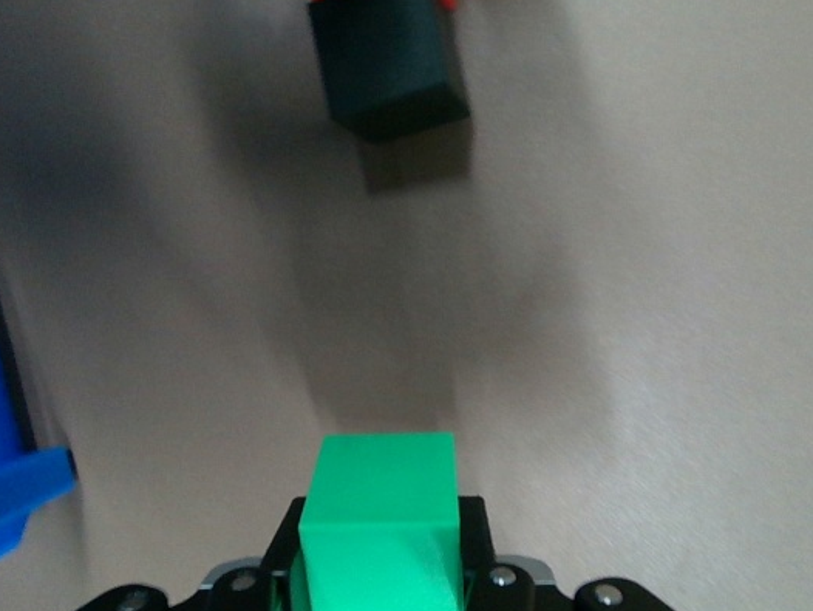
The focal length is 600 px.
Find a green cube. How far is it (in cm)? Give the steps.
Location: (384, 532)
Edge pixels: (301, 541), (460, 534)
Apparent span = sqrt((460 - 301)**2 + (541 - 534)**2) = 159 px
Physical span ~ 3.4 cm
Distance from the camera = focal length * physical span / apparent span = 600 * 3.4 / 159 = 12.8 cm
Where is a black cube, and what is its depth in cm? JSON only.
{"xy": [393, 70], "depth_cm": 16.5}
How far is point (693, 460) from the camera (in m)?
0.191
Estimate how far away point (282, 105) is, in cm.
20.8
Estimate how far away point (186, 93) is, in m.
0.214
